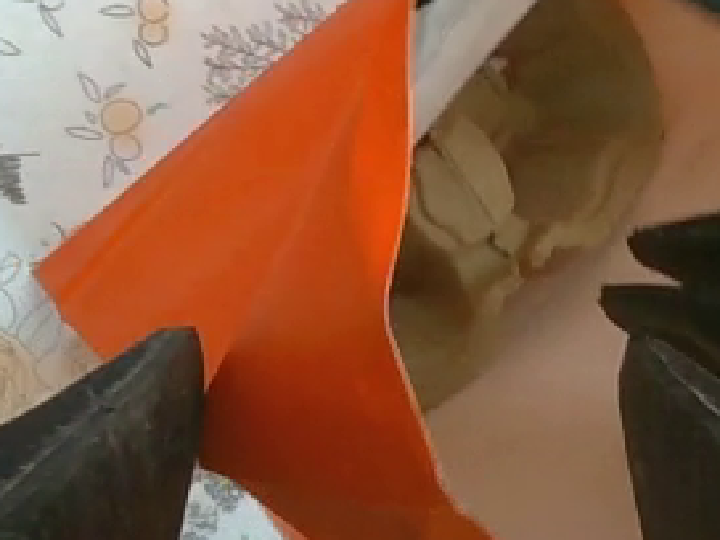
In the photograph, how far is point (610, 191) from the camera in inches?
13.62

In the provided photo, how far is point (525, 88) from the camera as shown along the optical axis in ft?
1.163

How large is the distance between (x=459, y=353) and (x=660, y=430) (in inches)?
8.44

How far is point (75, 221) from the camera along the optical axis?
1.113ft

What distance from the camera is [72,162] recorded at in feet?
1.103

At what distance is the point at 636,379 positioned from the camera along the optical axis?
0.139 meters

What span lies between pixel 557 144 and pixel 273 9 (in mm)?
107

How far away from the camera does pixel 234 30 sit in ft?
1.146

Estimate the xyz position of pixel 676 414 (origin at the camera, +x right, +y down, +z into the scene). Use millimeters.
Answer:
(36, 17, 118)

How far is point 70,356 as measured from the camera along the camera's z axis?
13.54 inches

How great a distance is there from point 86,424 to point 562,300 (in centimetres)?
25.1

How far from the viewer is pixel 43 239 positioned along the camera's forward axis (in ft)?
1.102

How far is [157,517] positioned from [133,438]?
0.050ft

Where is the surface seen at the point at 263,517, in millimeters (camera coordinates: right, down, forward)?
(-34, 88, 377)

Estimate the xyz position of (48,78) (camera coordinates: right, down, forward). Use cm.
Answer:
(-9.7, -6.0, 33.0)

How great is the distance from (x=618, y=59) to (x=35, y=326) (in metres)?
0.212

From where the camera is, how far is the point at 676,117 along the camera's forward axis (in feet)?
1.149
